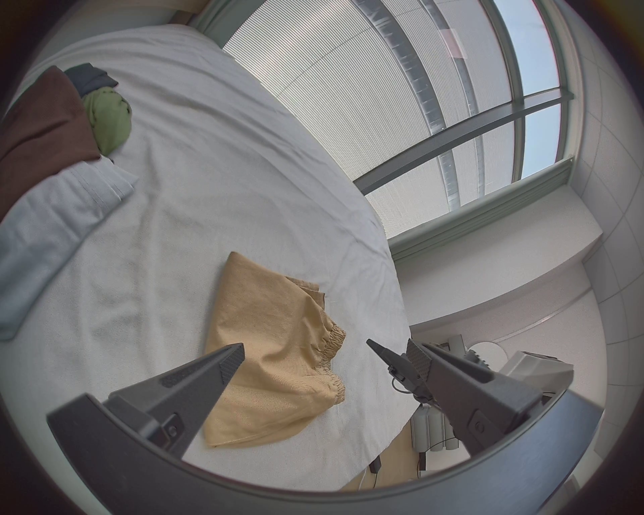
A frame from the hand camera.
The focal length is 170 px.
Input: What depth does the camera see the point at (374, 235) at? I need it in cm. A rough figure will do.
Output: 106
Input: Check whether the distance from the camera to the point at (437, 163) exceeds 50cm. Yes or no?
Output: Yes
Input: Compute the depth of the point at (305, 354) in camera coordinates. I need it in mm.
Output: 264
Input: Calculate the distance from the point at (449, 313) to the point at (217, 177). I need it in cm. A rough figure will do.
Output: 206
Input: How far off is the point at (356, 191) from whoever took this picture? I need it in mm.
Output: 1176
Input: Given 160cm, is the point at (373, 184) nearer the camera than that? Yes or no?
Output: Yes
